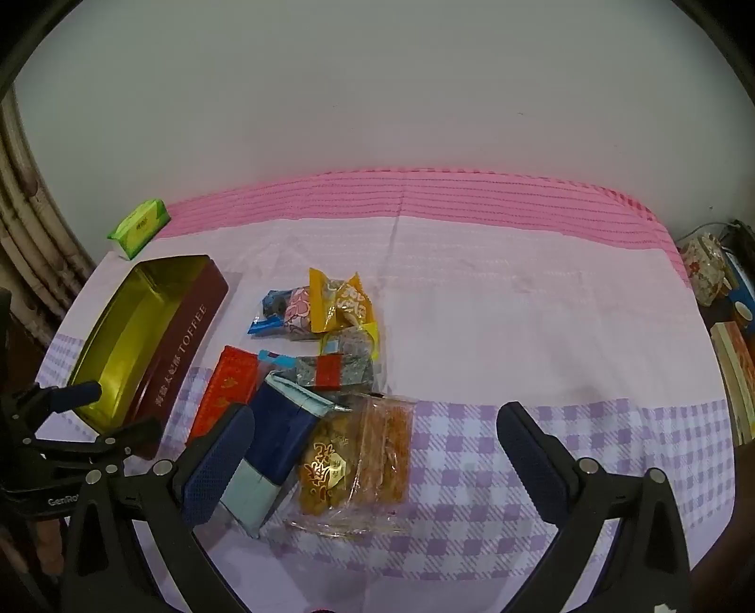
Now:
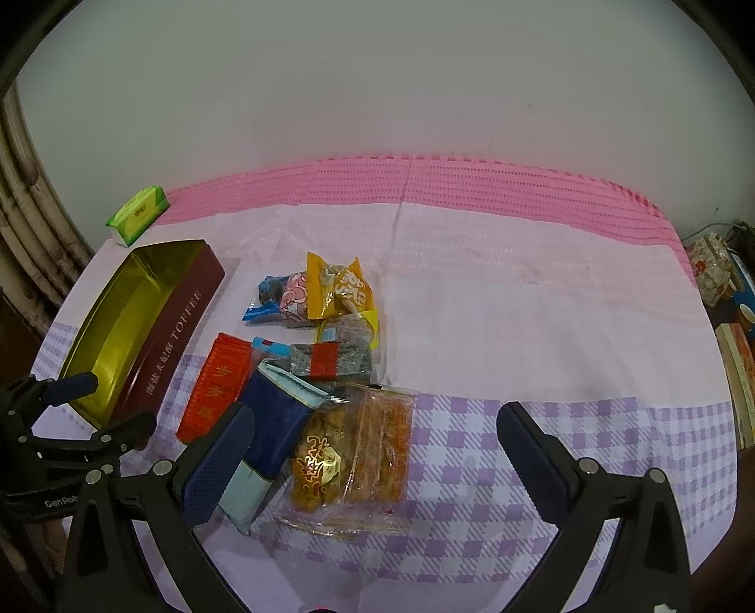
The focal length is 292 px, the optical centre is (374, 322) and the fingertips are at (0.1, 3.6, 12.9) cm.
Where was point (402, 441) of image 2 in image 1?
[403, 446]
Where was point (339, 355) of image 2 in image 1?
[343, 366]
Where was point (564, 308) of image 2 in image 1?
[556, 314]
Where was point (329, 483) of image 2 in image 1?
[335, 486]
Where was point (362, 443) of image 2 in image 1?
[365, 448]
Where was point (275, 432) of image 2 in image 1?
[282, 439]
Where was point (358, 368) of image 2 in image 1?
[361, 378]
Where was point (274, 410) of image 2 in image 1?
[281, 419]
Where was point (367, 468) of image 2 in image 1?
[370, 472]
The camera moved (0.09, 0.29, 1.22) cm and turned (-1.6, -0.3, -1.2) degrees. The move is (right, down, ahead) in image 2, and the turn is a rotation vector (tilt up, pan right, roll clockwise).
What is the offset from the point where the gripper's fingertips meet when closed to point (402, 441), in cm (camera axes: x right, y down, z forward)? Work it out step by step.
In image 1: (403, 446)
Lens distortion: small
Corrected for the turn = (403, 446) rotated by (1.6, 0.3, 1.2) degrees = (402, 437)
Disparity in y = 437 - 441 = -4 px, too small to triangulate
Estimated depth ≈ 17.9 cm
Right of the camera ≈ 1.9 cm
Down from the camera ≈ 7.8 cm
From the fingertips = (right, down, depth) - fingertips = (1.9, 7.8, 17.9) - (0.1, 3.6, 12.9) = (1.8, 4.2, 5.0) cm
Would closing now pinch that exact spot? no
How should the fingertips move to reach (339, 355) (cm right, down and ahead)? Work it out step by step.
In image 1: (343, 366)
Lens distortion: small
Corrected for the turn = (343, 366) rotated by (1.6, 0.3, 1.2) degrees = (344, 357)
Disparity in x = 344 - 339 = 5 px, too small to triangulate
Estimated depth ≈ 19.7 cm
Right of the camera = (x - centre x) · depth / focal length = (339 - 374) · 19.7 / 292 = -2.4 cm
Down from the camera = (y - centre y) · depth / focal length = (355 - 322) · 19.7 / 292 = 2.2 cm
From the fingertips = (right, down, depth) - fingertips = (-2.4, 2.2, 19.7) - (0.1, 3.6, 12.9) = (-2.5, -1.4, 6.8) cm
Would closing now pinch that exact spot? no
